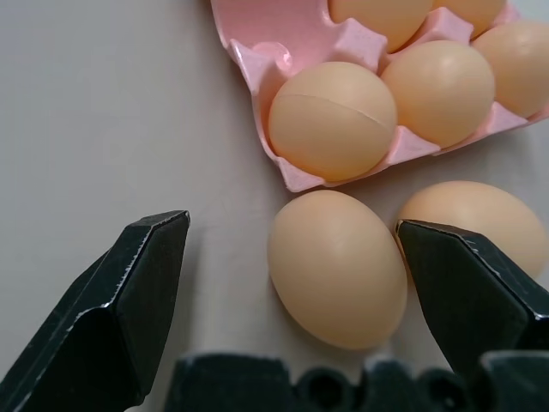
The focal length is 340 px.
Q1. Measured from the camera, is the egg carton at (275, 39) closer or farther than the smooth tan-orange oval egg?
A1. farther

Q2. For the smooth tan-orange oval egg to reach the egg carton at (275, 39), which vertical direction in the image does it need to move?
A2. up

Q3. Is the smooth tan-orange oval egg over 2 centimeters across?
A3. yes

